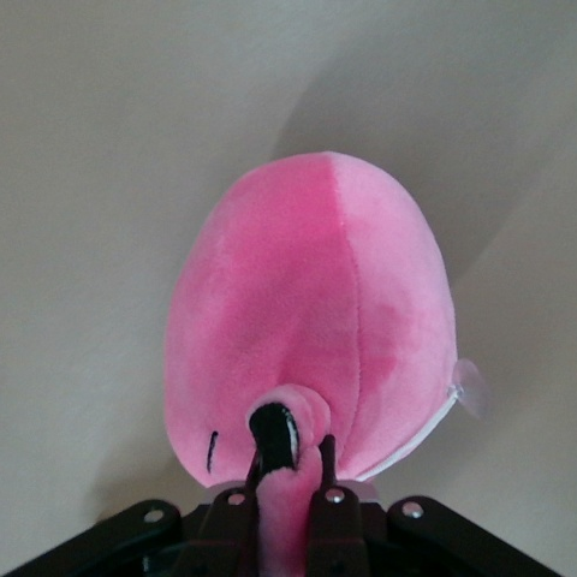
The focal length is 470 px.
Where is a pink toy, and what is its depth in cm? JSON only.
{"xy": [313, 325], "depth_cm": 16.9}
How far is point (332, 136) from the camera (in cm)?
29.0
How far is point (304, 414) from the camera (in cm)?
15.3
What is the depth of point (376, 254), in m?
0.175
